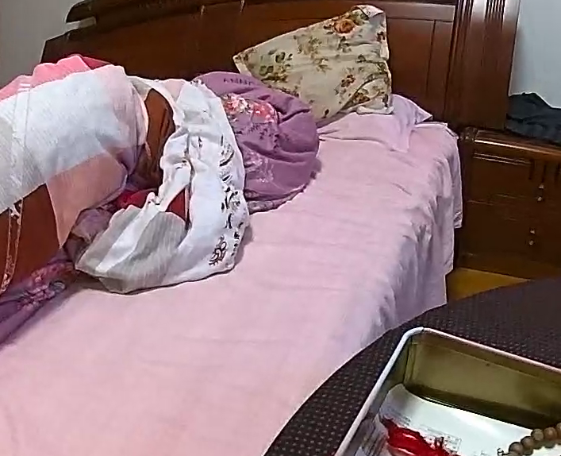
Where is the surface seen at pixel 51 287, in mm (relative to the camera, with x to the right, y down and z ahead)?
(-363, 65, 706)

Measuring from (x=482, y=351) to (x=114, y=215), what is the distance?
63.2cm

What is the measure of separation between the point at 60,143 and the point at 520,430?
661 mm

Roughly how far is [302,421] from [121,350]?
0.392 metres

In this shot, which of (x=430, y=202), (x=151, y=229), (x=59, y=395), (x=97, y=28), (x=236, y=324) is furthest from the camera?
(x=97, y=28)

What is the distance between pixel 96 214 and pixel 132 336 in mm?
233

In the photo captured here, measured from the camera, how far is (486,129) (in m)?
1.463

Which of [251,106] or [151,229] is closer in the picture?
[151,229]

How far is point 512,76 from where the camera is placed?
160.7 cm

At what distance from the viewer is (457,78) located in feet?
4.781

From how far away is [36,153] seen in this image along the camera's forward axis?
0.616 meters

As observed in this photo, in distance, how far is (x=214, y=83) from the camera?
106.8 centimetres

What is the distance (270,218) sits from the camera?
0.888 metres

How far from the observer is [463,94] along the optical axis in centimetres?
146.0

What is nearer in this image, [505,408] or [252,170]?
[505,408]

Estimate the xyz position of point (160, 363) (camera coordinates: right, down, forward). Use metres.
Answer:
(-0.142, 0.145, 0.539)

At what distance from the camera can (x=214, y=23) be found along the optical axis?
1751mm

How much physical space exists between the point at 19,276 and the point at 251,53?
1165 mm

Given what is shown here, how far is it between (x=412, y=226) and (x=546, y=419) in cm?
68.9

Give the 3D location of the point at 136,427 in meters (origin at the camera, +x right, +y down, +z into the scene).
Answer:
(-0.154, 0.185, 0.450)

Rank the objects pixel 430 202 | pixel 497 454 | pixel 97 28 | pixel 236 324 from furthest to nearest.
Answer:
pixel 97 28, pixel 430 202, pixel 236 324, pixel 497 454

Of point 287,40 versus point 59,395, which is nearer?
point 59,395

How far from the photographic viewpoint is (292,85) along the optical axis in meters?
1.426
